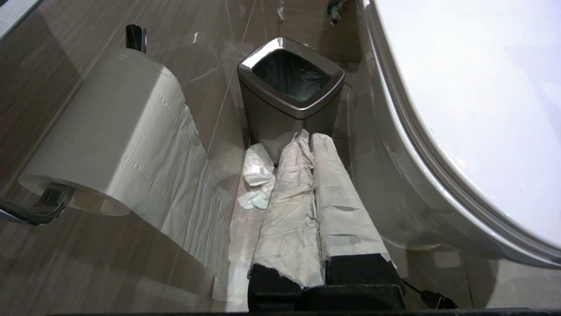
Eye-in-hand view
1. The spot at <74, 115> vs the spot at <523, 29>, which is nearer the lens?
The spot at <74, 115>.
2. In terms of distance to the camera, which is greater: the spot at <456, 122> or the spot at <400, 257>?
The spot at <400, 257>.
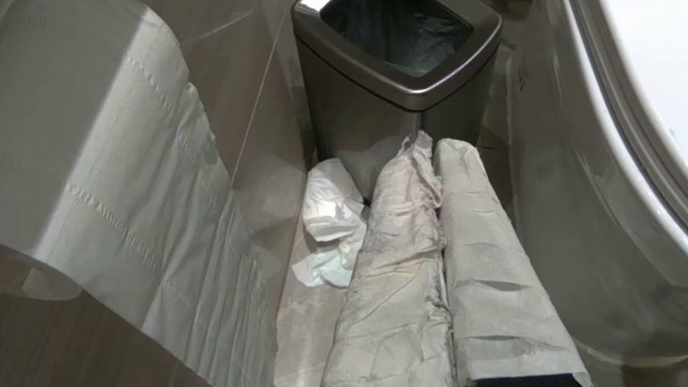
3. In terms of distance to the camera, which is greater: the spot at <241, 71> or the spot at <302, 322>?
The spot at <302, 322>.
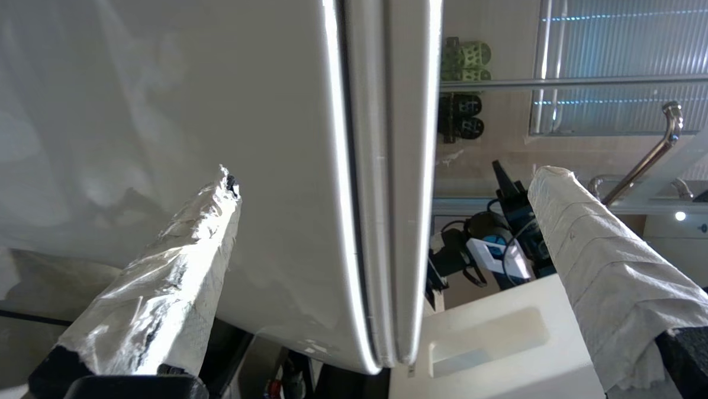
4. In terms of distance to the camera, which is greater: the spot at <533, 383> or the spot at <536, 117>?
The spot at <536, 117>.
